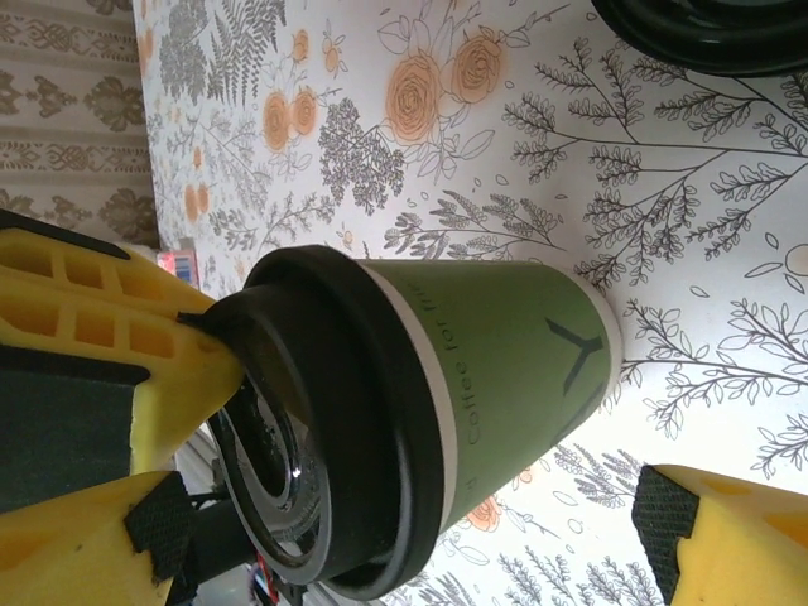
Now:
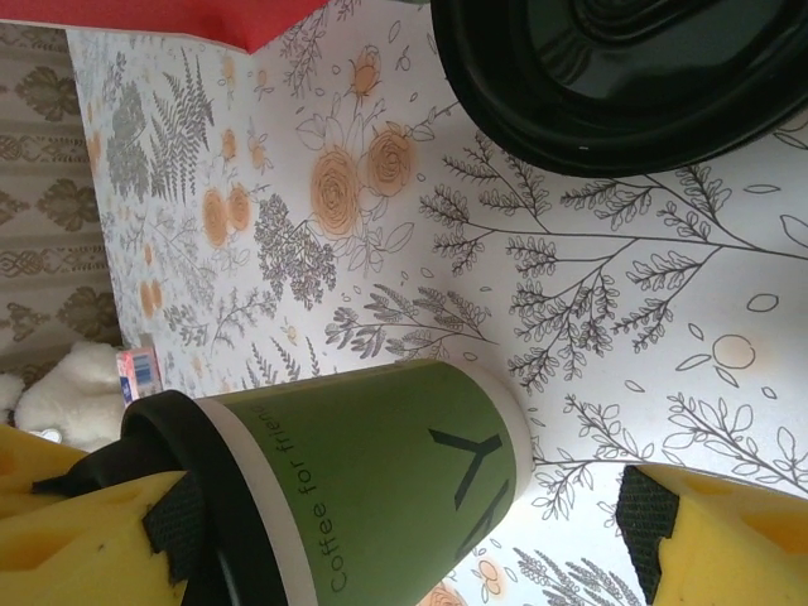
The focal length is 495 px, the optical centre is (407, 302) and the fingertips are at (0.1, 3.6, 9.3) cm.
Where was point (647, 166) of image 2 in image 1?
[759, 71]
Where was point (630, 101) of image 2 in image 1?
[759, 2]
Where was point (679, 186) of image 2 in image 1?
[783, 98]
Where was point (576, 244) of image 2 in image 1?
[663, 154]
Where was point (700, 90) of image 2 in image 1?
out of view
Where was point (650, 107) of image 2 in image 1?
[782, 7]
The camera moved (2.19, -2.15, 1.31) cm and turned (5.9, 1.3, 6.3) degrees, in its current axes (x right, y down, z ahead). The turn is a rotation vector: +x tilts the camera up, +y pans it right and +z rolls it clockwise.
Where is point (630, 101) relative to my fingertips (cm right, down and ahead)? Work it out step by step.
Same point in image 1: (759, 2)
Lens distortion: small
Without the rotation = (759, 2) rotated by (-5.9, -1.3, -6.3) degrees = (693, 39)
Parallax in x = 693 − 630 = 63 px
Pixels from centre = 693 − 407 = 286 px
Depth = (focal length × move right − pixels from centre × move ahead) / parallax = (495 × 2.19 − 286 × 1.31) / 63 = (1084.05 − 374.66) / 63 = 709.39 / 63 = 11.3 cm
Right of the camera = (x − centre x) × depth / focal length = (630 − 407) × 11.3 / 495 = 5.1 cm
Down from the camera = (y − centre y) × depth / focal length = (101 − 302) × 11.3 / 495 = -4.6 cm
Offset = (right, down, depth) − fingertips = (5.1, -4.6, 11.3) − (0.1, 3.6, 9.3) = (5.0, -8.2, 2.0) cm
Between the fingers? no
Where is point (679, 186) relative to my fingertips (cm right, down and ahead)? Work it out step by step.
Same point in image 1: (783, 98)
Lens distortion: small
Without the rotation = (783, 98) rotated by (-5.9, -1.3, -6.3) degrees = (731, 121)
Parallax in y = 121 − 186 = -65 px
Pixels from centre = 121 − 302 = -181 px
Depth = (focal length × move down − pixels from centre × move ahead) / parallax = (495 × (-2.15) − (-181) × 1.31) / (-65) = (-1064.25 − (-237.11)) / (-65) = -827.14 / (-65) = 12.7 cm
Right of the camera = (x − centre x) × depth / focal length = (679 − 407) × 12.7 / 495 = 7.0 cm
Down from the camera = (y − centre y) × depth / focal length = (186 − 302) × 12.7 / 495 = -3.0 cm
Offset = (right, down, depth) − fingertips = (7.0, -3.0, 12.7) − (0.1, 3.6, 9.3) = (6.9, -6.6, 3.4) cm
Between the fingers? no
